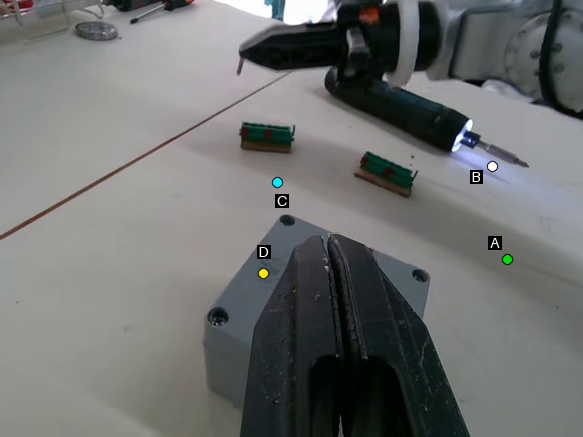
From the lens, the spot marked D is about 156 mm away.
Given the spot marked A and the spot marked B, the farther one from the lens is the spot marked B.
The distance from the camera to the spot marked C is 289 mm.
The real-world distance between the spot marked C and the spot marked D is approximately 143 mm.
